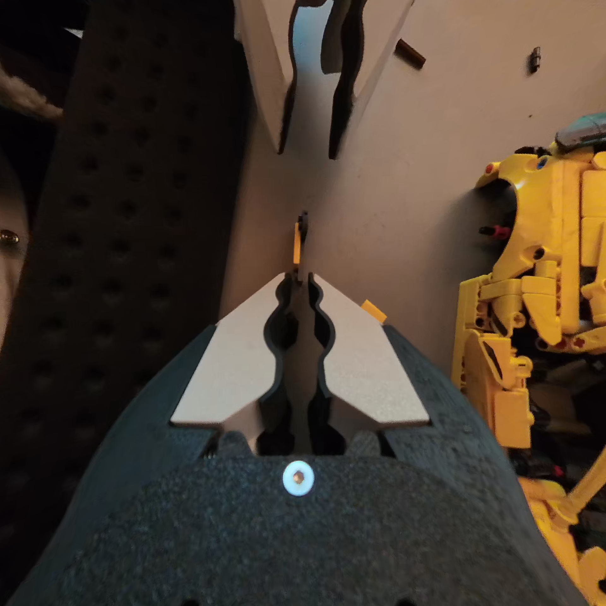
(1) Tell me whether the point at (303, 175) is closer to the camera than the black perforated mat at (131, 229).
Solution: no
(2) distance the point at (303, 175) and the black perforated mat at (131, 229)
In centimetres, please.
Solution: 10.6cm
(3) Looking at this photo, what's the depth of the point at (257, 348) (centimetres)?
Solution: 8.6cm
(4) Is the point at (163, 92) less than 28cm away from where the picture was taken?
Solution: yes
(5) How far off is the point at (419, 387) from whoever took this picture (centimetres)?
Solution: 7.2cm
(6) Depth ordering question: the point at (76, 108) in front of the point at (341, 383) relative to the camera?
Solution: no
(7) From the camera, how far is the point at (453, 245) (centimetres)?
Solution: 16.6cm
